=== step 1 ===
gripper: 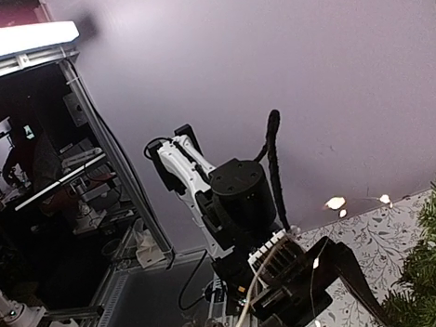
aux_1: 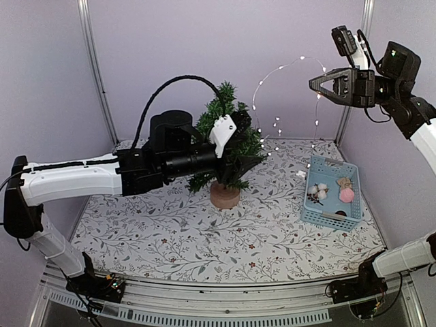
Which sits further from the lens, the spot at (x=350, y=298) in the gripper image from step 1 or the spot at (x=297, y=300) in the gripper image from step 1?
spot at (x=350, y=298) in the gripper image from step 1
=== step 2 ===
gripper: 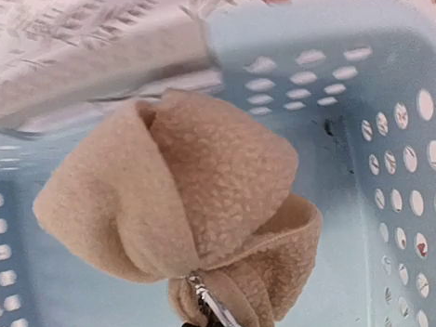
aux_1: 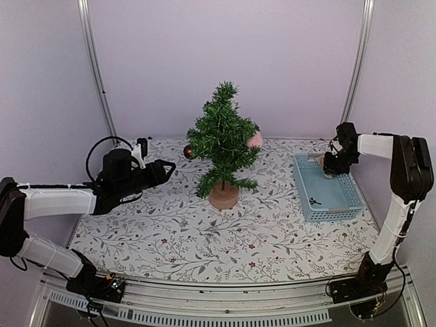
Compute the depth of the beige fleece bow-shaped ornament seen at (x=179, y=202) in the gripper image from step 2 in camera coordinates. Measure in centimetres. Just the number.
7.1
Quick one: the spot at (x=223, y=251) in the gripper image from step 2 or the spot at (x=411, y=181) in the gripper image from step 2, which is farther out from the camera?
spot at (x=411, y=181) in the gripper image from step 2
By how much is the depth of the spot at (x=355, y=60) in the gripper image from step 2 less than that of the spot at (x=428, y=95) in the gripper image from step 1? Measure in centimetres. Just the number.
66.9
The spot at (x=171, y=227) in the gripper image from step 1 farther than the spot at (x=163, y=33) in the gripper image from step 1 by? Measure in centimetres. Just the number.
25.4
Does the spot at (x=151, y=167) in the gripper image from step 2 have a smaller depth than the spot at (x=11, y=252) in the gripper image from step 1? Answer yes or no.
Yes
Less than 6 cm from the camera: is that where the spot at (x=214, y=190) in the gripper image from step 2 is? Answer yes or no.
No
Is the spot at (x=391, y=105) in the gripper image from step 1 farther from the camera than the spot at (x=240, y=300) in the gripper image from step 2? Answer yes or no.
Yes
